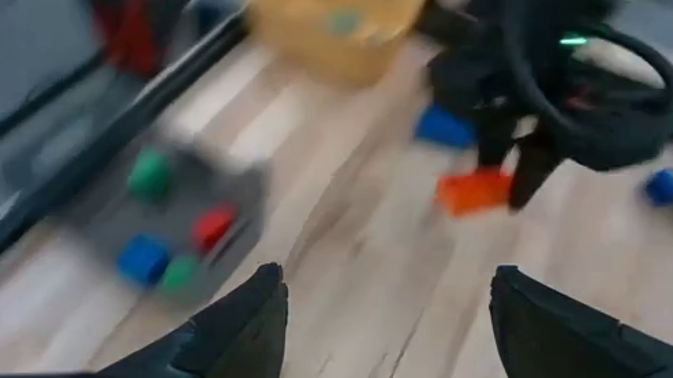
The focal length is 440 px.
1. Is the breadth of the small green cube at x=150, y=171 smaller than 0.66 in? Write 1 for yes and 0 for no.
0
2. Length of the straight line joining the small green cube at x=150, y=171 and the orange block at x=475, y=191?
Roughly 11.9 in.
